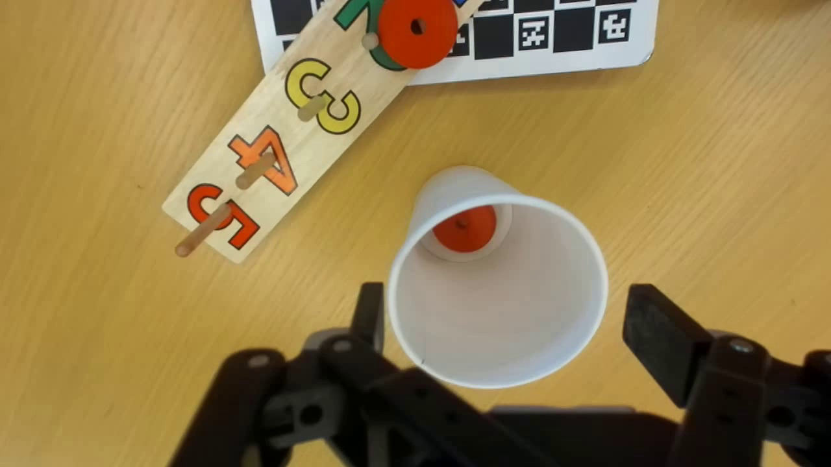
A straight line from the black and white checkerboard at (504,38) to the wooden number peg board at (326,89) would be 9.3 centimetres long.
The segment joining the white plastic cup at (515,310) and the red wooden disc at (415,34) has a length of 14.3 centimetres.
